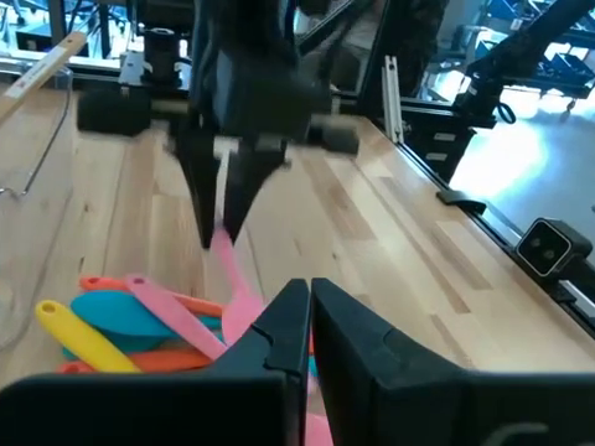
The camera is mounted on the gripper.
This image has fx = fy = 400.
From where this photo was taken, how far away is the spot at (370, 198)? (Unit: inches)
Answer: 19.0 in
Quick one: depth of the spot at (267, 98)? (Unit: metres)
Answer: 0.202 m
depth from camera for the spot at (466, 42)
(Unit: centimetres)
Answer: 367.9 cm
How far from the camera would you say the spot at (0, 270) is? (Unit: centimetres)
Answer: 27.9 cm
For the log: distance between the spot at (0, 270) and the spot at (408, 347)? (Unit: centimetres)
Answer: 31.8 cm
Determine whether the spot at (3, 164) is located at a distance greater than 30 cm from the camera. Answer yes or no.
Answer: yes
